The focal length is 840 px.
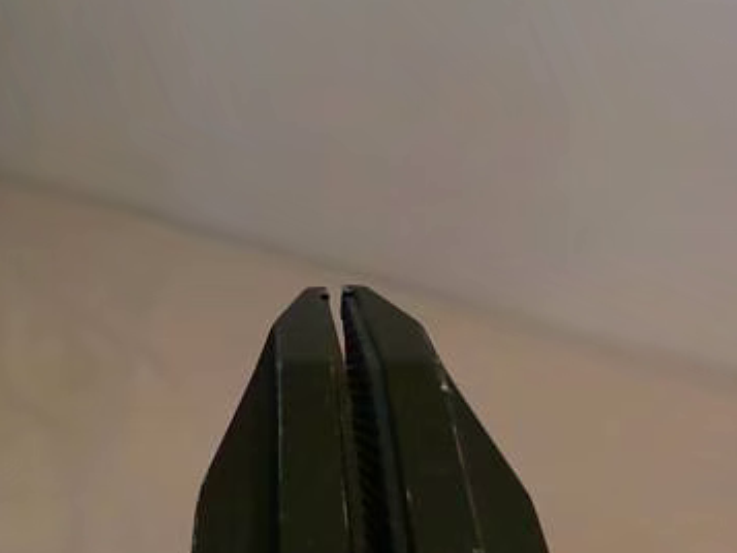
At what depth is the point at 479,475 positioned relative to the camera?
79mm

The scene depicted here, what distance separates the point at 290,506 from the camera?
7.2 centimetres

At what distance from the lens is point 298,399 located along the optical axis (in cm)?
8.3

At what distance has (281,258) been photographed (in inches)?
40.76

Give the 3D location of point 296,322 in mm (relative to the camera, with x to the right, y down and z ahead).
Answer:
(-8, 5, 95)

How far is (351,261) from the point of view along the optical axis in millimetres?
1009

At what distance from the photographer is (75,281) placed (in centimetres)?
95.7

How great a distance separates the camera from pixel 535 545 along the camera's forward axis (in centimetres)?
7.5

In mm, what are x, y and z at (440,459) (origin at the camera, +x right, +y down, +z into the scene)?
(6, 16, 79)

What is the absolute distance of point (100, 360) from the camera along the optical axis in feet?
2.752

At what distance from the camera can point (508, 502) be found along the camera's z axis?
0.254 ft
